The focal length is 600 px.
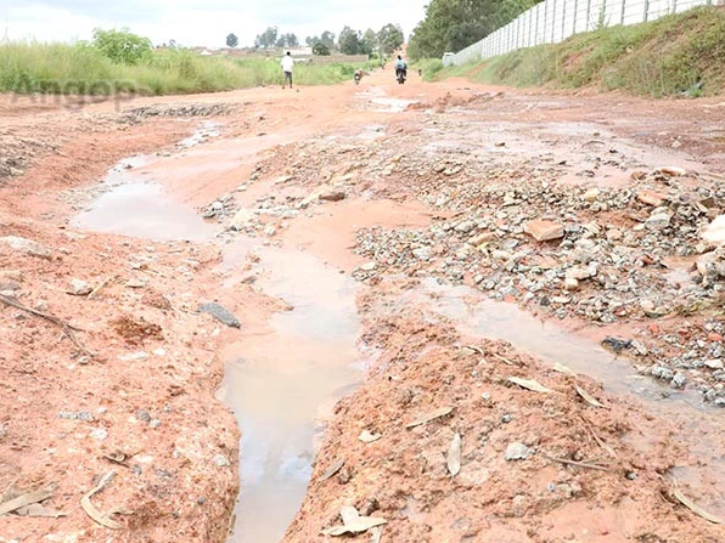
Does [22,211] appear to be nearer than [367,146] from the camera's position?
Yes

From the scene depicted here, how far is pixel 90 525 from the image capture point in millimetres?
1969

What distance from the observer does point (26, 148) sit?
25.3 feet

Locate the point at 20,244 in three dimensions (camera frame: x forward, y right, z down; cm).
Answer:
(387, -219, -17)

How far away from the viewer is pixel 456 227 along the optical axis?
4480 mm

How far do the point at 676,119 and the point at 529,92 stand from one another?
8.34 m

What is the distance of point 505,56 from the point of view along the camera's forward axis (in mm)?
23838

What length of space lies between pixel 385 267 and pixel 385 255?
0.17m

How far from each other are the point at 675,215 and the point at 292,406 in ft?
9.14

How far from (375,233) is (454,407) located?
2684mm

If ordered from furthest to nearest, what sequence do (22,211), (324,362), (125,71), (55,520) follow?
1. (125,71)
2. (22,211)
3. (324,362)
4. (55,520)

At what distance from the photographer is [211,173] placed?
300 inches

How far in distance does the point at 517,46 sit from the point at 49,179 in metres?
23.7

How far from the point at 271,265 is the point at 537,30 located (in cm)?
2210

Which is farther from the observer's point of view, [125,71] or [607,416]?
[125,71]

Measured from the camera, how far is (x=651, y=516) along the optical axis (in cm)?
170

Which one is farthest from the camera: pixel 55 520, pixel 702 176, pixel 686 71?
pixel 686 71

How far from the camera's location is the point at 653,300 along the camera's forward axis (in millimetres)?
3132

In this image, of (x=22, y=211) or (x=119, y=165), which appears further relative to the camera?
(x=119, y=165)

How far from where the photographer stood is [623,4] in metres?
15.8

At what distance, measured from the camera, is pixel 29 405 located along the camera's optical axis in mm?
2433

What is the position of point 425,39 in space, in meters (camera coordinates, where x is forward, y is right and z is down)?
(47.19, 4.95, -18.32)

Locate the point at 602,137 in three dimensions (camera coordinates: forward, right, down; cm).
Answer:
(668, 269, -150)
